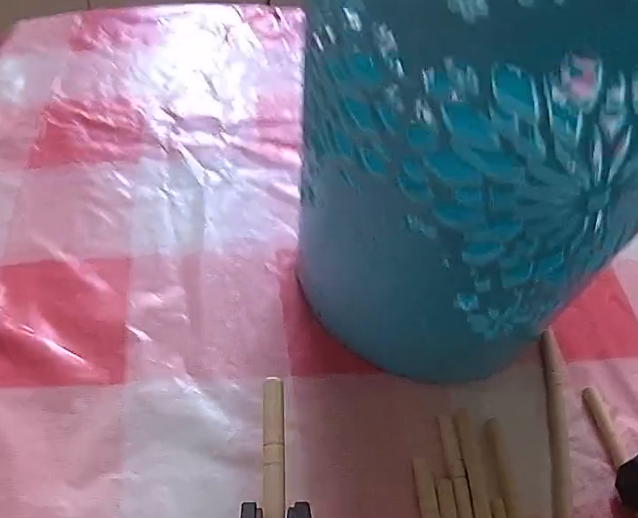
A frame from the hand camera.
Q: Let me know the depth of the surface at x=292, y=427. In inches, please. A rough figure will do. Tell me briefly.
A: Measured from the camera, the surface at x=292, y=427 is 7 inches away.
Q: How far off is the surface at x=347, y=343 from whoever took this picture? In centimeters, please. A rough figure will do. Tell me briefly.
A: From where the picture was taken, the surface at x=347, y=343 is about 19 centimeters away.
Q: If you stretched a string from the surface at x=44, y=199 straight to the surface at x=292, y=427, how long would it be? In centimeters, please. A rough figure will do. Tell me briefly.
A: Going straight from the surface at x=44, y=199 to the surface at x=292, y=427 covers 14 centimeters.
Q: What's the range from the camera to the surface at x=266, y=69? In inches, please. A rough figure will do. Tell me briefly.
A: The surface at x=266, y=69 has a depth from the camera of 12 inches.
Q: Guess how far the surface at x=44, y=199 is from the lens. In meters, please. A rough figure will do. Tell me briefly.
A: Seen from the camera, the surface at x=44, y=199 lies at a depth of 0.22 meters.
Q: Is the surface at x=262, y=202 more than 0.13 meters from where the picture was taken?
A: yes
